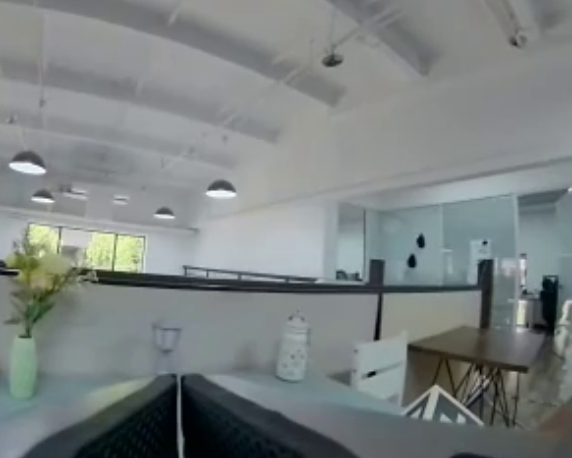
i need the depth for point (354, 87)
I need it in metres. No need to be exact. The picture puts point (354, 87) at a depth of 4.3 m.
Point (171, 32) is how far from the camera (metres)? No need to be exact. Measured from the camera, point (171, 32) is 2.8 m away.
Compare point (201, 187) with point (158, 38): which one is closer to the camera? From the camera's viewpoint, the closer of point (201, 187) and point (158, 38) is point (158, 38).
